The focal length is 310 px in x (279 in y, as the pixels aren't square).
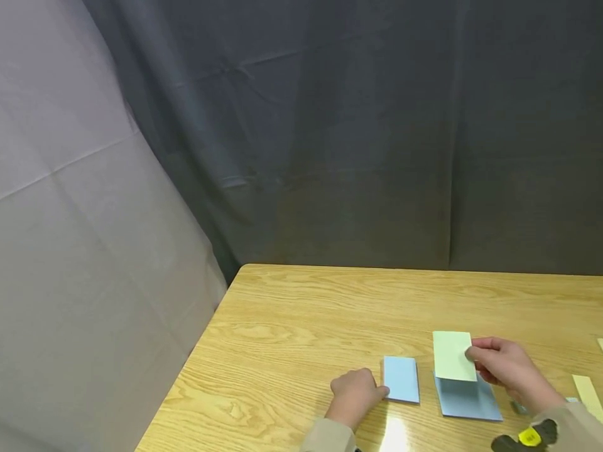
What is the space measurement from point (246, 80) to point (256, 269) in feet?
1.790

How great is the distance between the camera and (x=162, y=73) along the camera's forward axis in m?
0.593

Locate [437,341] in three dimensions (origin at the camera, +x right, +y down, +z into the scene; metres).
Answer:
(0.206, 0.198, 0.504)

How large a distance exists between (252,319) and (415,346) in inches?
13.93

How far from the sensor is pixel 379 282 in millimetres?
745

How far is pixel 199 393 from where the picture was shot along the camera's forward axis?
1.999 feet

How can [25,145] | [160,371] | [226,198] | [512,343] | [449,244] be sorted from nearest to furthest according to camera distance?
[25,145]
[512,343]
[160,371]
[449,244]
[226,198]

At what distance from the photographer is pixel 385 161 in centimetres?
60.0

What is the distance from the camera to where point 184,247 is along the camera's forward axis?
2.100ft

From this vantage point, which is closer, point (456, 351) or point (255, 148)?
point (456, 351)

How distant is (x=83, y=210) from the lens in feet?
1.391

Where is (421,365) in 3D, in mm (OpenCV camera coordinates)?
(207, 273, 571)

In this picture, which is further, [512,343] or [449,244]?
[449,244]

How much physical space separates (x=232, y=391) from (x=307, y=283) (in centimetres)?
31.7

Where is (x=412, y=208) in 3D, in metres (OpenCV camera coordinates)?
(0.219, -0.038, 0.651)

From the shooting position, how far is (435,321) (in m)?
0.624

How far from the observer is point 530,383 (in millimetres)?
391

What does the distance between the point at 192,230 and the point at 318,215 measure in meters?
0.293

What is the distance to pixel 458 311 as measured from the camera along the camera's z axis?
0.628m

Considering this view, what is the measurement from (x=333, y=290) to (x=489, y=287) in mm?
312

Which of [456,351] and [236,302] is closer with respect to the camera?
[456,351]

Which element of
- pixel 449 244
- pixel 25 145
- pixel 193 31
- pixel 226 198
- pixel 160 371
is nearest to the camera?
pixel 25 145

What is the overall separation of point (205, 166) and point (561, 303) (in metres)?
0.769
